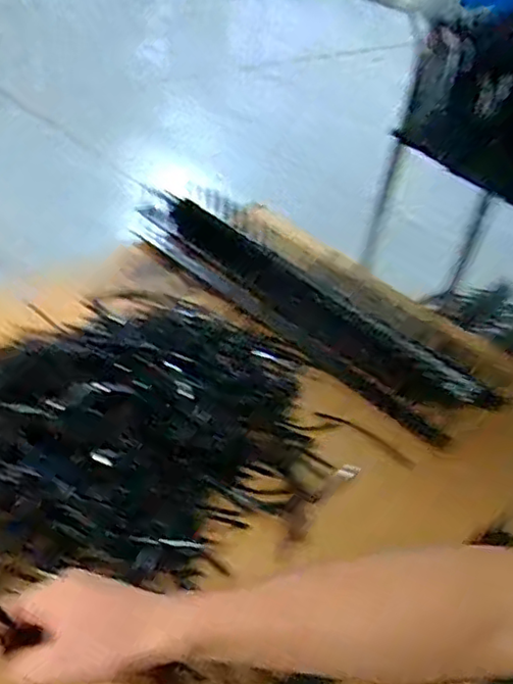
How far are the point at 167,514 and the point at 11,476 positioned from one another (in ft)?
0.50

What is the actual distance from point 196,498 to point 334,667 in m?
0.26

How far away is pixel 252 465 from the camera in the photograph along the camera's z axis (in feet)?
2.29

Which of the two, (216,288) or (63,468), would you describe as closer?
(63,468)

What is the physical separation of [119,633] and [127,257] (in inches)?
27.22

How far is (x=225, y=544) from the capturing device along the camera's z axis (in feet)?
2.04

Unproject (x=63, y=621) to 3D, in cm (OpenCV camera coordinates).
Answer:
(-12.5, 18.2, 41.9)

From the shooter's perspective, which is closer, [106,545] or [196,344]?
[106,545]

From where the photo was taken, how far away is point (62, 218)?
170.0 centimetres

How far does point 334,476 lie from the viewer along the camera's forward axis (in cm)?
71.7

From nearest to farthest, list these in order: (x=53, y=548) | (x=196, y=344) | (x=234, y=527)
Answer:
(x=53, y=548) → (x=234, y=527) → (x=196, y=344)

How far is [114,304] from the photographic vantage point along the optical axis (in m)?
0.95

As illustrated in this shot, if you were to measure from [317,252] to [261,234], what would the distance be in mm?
100

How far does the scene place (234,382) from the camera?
31.09 inches

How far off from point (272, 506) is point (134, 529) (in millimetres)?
149

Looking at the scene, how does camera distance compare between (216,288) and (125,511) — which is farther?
(216,288)

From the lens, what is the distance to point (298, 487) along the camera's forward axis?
2.300 ft

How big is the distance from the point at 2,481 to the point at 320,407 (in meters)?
0.37

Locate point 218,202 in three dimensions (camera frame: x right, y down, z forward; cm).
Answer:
(-6.5, -24.0, 114.6)

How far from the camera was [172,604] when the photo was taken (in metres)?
0.42

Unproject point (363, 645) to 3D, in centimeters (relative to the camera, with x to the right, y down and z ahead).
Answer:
(7.0, 19.7, 42.0)

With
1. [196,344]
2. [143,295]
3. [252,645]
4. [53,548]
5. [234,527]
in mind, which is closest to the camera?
[252,645]

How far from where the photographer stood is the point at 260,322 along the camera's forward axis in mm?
920
